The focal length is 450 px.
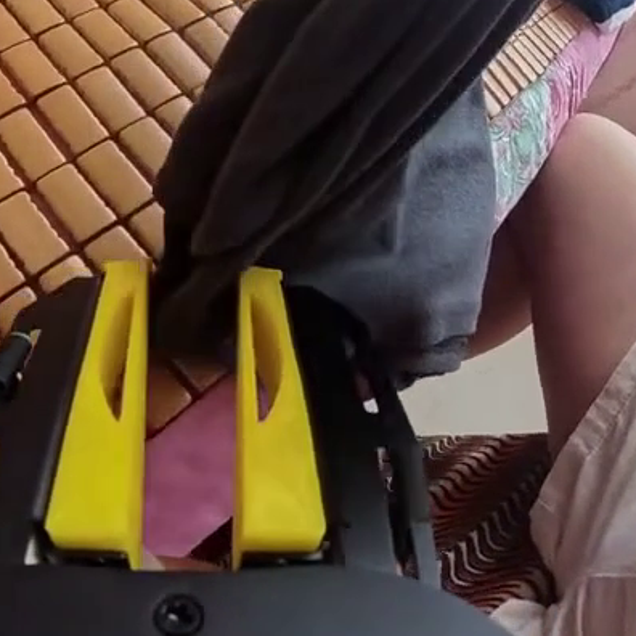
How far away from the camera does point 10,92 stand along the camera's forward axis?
0.666 ft

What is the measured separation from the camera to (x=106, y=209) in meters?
0.217

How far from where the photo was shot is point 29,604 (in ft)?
0.142

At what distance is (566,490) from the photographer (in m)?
0.352

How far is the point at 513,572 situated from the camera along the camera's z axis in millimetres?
356

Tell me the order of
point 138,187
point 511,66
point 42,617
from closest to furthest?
point 42,617
point 138,187
point 511,66

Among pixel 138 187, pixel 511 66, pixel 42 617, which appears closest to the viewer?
pixel 42 617

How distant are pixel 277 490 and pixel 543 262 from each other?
48.9 cm

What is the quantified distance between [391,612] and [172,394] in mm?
177

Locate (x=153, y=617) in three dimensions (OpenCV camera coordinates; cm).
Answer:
(-1.8, 3.8, 4.7)

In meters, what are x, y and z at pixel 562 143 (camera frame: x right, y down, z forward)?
(0.311, -0.197, 0.501)

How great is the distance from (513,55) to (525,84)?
0.039 meters

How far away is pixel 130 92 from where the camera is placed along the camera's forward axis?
0.783 ft

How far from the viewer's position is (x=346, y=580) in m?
0.057

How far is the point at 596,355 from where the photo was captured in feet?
1.287

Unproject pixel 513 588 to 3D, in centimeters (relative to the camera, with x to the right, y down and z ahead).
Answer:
(17.6, 22.6, 34.1)

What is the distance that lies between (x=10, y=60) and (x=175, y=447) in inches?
10.06

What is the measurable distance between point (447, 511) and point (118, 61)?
1.736ft

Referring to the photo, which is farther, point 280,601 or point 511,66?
point 511,66

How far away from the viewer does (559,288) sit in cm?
45.2

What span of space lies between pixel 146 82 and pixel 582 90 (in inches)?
24.48

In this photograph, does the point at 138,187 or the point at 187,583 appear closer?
the point at 187,583

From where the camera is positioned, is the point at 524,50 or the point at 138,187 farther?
the point at 524,50
